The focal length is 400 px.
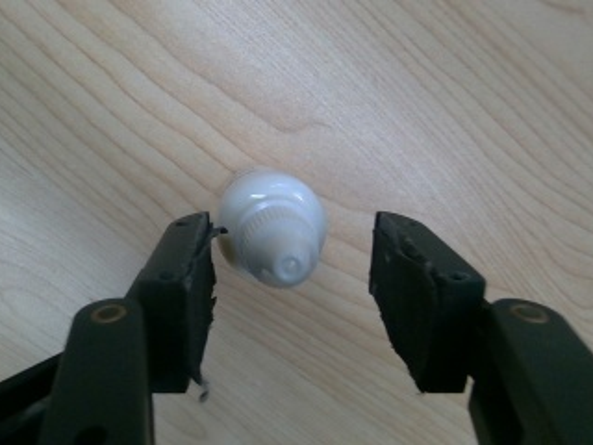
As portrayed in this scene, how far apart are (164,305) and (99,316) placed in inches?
0.43

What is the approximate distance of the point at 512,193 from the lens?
171 mm

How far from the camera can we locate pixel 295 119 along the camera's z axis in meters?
0.15

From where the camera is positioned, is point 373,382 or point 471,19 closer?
point 471,19

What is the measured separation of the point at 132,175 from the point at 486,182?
139 mm

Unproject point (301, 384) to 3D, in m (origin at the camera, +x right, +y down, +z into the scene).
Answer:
(0.002, 0.069, 0.172)

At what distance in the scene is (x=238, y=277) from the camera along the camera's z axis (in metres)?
0.16

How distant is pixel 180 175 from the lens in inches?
5.82

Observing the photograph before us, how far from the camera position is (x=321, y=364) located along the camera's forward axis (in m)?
0.17

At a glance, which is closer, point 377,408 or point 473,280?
point 473,280

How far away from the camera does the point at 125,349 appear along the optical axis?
58 millimetres

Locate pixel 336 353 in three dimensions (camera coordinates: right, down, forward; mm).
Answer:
(16, 55, 172)

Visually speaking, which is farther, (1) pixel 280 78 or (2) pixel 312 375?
(2) pixel 312 375

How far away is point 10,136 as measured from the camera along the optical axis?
0.14 metres

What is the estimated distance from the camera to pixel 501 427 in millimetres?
65

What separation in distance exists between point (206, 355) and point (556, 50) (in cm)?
18.2

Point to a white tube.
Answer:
(273, 225)

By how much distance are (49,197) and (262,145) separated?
82mm
